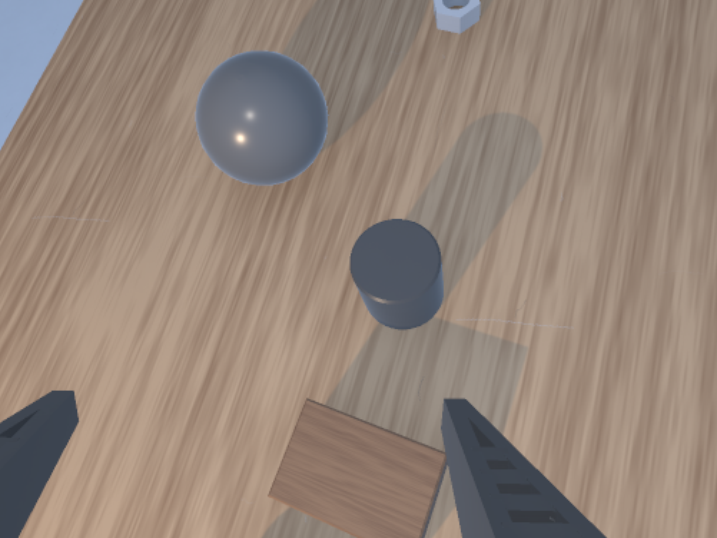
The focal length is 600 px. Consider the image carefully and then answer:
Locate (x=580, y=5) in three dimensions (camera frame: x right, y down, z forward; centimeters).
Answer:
(13.1, -15.6, 35.6)

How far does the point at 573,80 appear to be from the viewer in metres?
0.34

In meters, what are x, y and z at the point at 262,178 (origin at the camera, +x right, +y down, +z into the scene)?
(-0.050, -0.047, 0.308)

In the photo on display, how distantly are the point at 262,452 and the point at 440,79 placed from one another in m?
0.23

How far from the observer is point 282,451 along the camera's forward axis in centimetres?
29.0

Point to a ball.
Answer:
[261,118]

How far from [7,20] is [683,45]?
175.7 centimetres

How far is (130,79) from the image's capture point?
39.3 cm

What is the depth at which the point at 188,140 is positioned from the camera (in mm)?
367

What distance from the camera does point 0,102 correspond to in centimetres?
145.4

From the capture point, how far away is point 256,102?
284 millimetres

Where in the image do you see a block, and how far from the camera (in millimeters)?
(361, 478), 249 millimeters

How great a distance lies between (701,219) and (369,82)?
194 mm

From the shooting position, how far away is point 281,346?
30.9cm

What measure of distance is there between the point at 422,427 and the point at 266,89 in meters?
0.18

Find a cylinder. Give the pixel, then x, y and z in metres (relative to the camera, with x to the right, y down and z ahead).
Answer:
(398, 274), at (0.018, 0.002, 0.266)

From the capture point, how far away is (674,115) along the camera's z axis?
0.32 meters
